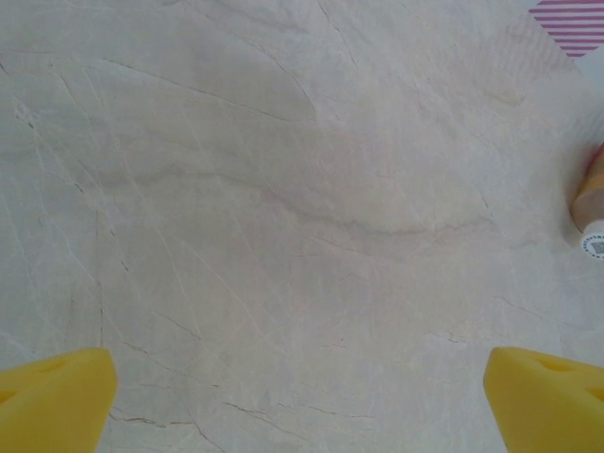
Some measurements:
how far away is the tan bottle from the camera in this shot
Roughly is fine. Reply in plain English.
Roughly 33 centimetres from the viewpoint.
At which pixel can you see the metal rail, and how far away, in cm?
I don't see the metal rail anywhere in the frame.
